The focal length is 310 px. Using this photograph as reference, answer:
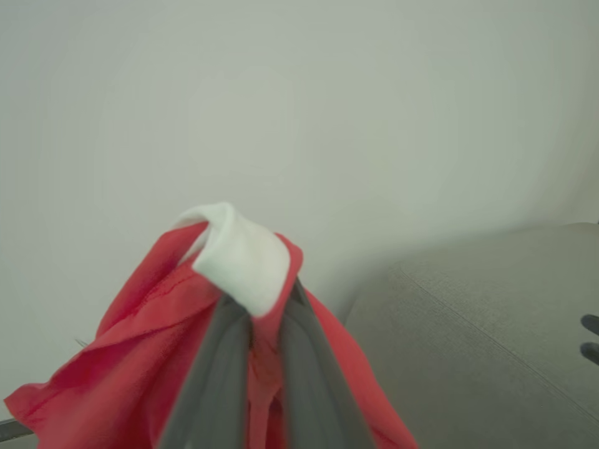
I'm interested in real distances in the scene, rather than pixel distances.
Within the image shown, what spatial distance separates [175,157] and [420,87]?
0.40 m

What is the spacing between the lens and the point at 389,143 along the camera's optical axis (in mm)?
536

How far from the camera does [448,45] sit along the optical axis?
0.48 metres

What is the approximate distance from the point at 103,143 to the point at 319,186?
0.32 m

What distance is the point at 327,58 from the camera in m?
0.39

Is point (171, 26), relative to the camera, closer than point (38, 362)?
Yes

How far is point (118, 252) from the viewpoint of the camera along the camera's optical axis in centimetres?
37.5

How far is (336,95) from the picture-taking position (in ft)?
1.41

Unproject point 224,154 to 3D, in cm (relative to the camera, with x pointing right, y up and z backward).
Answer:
(-9.8, 9.2, -39.0)

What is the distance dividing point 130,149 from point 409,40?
409 mm

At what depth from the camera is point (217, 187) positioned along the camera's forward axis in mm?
408

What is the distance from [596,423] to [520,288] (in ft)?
0.67

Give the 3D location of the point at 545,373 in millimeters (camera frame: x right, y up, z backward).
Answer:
(285, -173, -371)

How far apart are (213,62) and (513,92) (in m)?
0.61

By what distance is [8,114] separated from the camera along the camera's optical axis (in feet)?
0.82

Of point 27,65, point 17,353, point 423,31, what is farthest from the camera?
point 423,31

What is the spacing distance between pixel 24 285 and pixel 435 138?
679 millimetres

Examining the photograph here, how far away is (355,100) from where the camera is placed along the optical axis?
0.45 metres

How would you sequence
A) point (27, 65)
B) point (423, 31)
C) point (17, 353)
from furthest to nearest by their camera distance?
point (423, 31), point (17, 353), point (27, 65)

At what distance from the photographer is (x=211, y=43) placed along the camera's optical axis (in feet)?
1.03

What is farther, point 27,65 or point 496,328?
point 496,328

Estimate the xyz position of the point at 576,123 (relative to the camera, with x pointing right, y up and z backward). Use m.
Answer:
(0.752, 0.276, -0.855)

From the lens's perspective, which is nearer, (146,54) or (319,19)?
(146,54)
